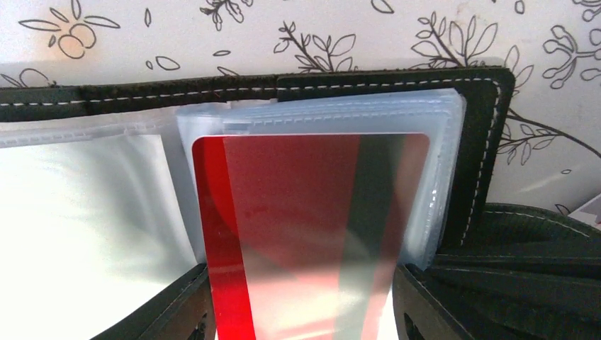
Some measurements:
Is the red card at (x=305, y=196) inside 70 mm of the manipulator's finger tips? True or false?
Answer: True
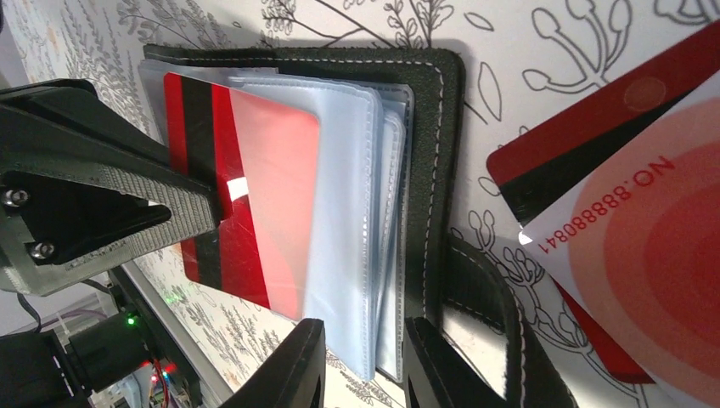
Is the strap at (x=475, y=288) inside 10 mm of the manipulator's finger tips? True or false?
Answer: False
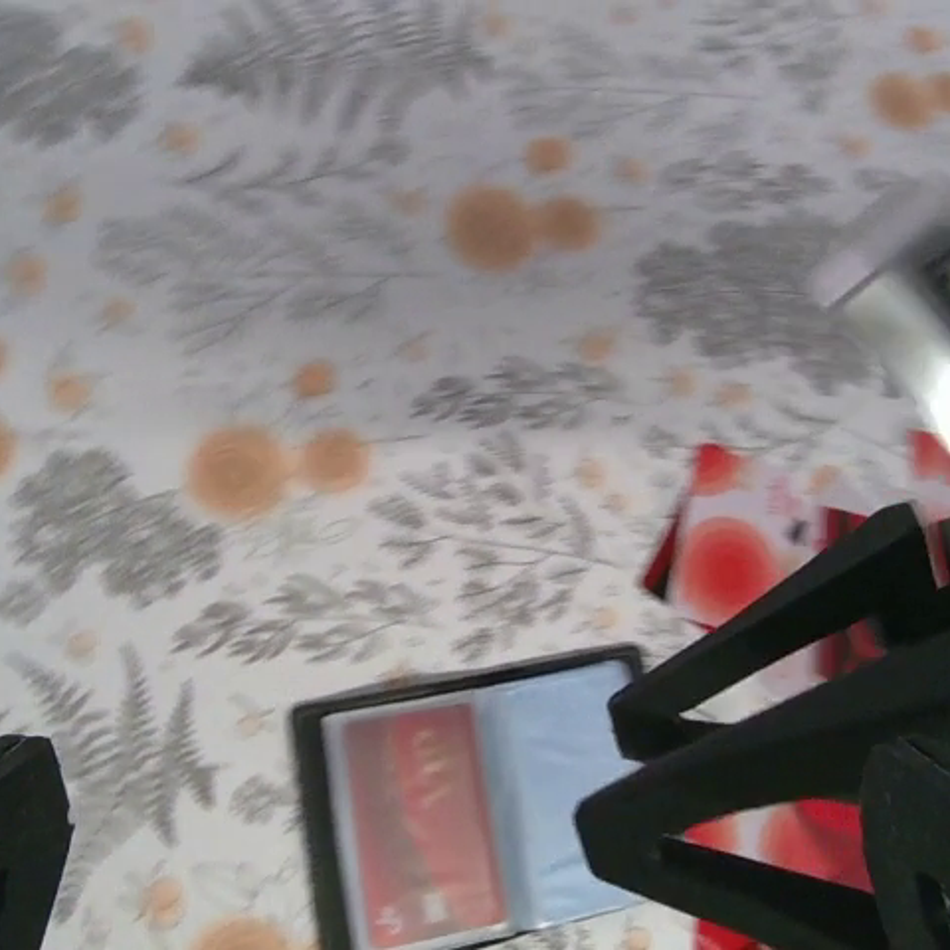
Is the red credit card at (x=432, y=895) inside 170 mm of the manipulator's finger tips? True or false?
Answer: False
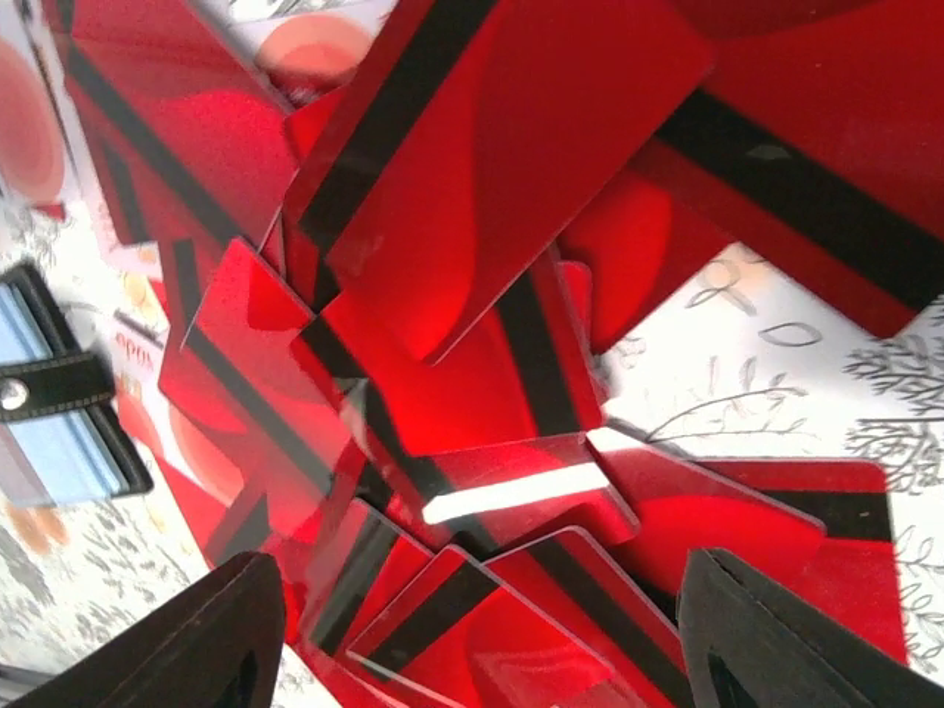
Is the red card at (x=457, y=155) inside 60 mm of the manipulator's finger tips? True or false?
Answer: False
